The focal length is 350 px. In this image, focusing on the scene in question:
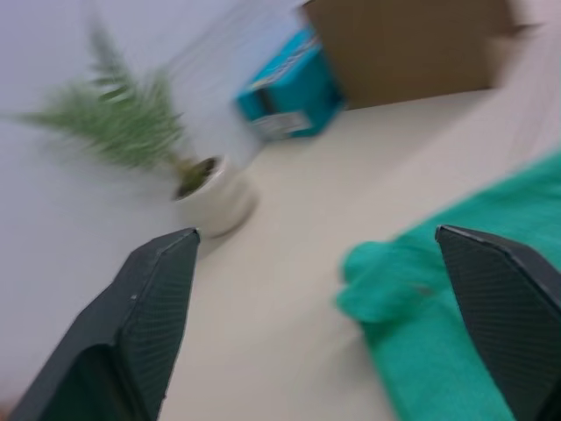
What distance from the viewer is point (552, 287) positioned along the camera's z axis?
0.063 meters

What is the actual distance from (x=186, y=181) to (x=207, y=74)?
0.178 meters

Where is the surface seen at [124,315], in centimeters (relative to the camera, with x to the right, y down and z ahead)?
(-2.7, 1.8, 6.0)

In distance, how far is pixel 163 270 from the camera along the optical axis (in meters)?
0.073

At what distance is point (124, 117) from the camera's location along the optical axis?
453mm

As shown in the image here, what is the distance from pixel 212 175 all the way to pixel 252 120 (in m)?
0.179

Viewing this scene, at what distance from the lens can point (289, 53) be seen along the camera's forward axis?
0.587 metres

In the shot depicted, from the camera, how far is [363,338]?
245mm

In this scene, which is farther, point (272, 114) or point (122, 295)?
point (272, 114)

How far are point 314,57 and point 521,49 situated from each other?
0.277 meters

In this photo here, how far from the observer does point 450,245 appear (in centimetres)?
9.6

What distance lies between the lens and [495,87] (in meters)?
0.376

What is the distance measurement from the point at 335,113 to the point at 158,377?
1.838 ft

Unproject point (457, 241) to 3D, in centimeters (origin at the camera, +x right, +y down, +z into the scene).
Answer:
(4.8, 0.8, 9.2)

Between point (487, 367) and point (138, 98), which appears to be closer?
point (487, 367)

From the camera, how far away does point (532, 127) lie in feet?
1.004

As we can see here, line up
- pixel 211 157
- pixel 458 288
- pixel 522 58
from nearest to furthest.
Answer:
1. pixel 458 288
2. pixel 522 58
3. pixel 211 157

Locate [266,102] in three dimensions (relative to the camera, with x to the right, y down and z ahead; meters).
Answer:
(-0.019, -0.182, 0.575)

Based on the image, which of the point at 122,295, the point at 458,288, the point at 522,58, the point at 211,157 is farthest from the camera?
the point at 211,157

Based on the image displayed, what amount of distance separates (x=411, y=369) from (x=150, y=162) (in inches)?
16.12

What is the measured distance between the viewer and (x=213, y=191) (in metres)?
0.500

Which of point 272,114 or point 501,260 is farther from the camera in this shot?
point 272,114

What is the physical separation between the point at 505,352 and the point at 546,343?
0.014 meters
